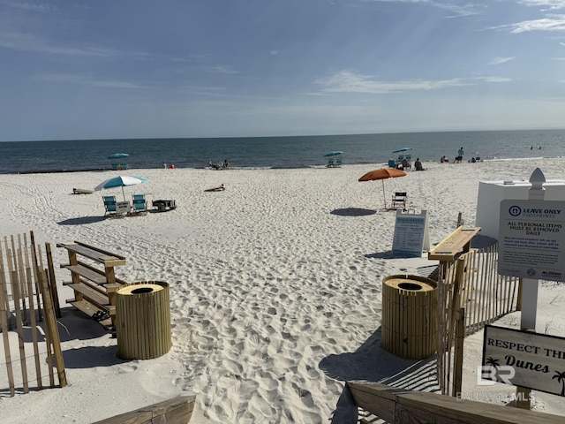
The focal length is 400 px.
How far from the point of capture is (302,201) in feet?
51.3

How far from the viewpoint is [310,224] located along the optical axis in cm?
1134

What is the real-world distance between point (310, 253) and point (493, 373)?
19.0 ft

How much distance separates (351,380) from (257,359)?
40.6 inches

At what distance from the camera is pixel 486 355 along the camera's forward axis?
265 centimetres

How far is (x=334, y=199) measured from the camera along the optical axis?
16.1m

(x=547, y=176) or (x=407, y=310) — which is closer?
(x=407, y=310)

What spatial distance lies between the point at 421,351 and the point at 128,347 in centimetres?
312

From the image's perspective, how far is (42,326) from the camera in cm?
516

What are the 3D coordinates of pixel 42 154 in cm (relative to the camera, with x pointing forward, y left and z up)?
(7362, 4461, 1076)

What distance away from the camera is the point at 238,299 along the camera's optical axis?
595 cm

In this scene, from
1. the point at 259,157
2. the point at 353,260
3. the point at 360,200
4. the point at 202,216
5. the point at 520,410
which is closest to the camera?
the point at 520,410

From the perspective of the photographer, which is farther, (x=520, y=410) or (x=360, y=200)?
(x=360, y=200)

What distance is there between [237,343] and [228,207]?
10.4 meters

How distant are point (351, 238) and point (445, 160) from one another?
28.5m

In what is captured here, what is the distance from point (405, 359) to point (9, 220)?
1349 centimetres

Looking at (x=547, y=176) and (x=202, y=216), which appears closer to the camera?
(x=202, y=216)

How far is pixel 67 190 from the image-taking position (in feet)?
67.1

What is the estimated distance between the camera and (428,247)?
8516 millimetres

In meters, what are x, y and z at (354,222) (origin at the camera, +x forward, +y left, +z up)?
(11.70, -2.13, -0.30)

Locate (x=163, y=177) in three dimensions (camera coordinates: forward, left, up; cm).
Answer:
(2681, 805, 236)

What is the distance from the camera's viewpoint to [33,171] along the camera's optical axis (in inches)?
1465

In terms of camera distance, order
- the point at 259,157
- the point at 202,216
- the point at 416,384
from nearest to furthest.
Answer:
1. the point at 416,384
2. the point at 202,216
3. the point at 259,157
